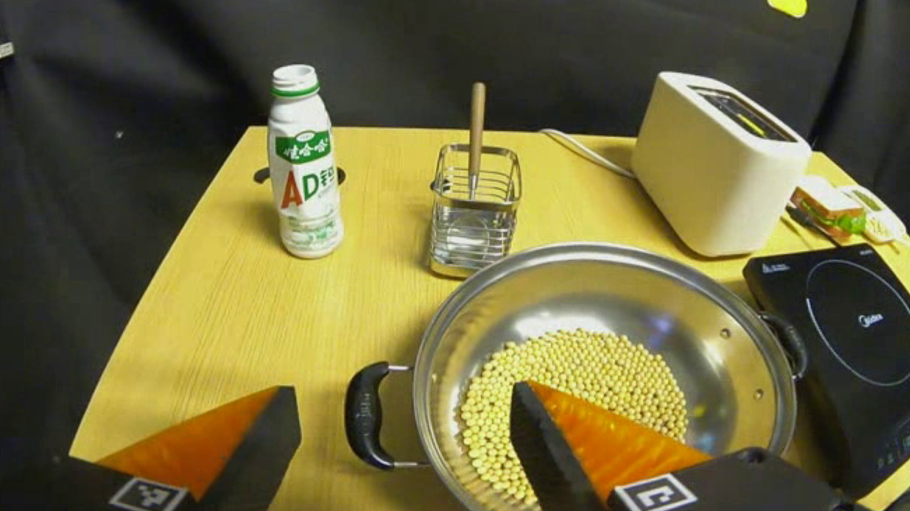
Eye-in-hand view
Operator: Now find how far the bottle at pixel (304, 168) is from the toaster at pixel (717, 159).
Robot: 16.0 in
Operator: Find the real distance, not the image one, between the tabletop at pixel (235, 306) and the pot at pixel (600, 377).
Robot: 12.0 in
Operator: Do you know how wide the bottle is?
Robot: 2.2 in
Operator: Work out how far the bottle is from the camera's viewpoint.
Robot: 14.1 in
